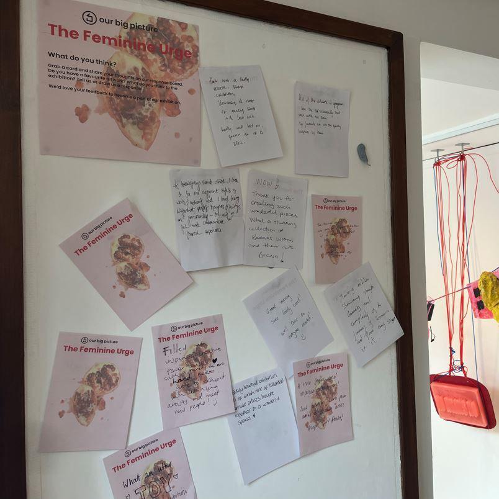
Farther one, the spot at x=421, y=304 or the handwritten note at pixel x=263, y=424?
spot at x=421, y=304
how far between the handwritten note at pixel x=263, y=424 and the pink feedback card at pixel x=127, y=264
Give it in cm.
30.4
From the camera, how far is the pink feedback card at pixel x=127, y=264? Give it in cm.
103.8
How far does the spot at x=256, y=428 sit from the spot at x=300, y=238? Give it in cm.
28.4
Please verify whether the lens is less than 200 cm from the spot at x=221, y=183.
Yes.
